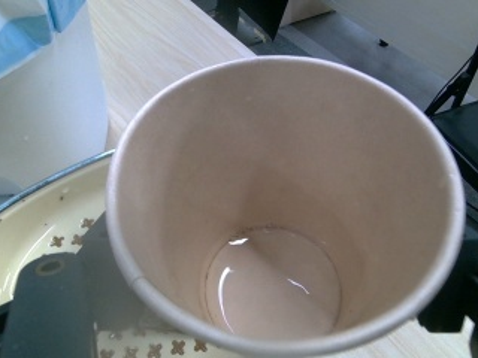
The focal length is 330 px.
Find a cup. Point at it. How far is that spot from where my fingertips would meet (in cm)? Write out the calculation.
Where the fingertips would meet: pixel (261, 197), depth ≈ 11.2 cm
Cup: pixel (286, 202), depth ≈ 14.7 cm
Forward = object depth − fingertip depth = 14.7 − 11.2 = 3.5 cm
Right of the fingertips ≈ 1.4 cm
Down from the fingertips ≈ 0.4 cm
Total distance = √(forward² + right² + down²) = √(3.5² + 1.4² + 0.4²) = 3.8 cm
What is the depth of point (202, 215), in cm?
13.0
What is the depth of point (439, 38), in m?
1.269
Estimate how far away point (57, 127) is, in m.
0.240
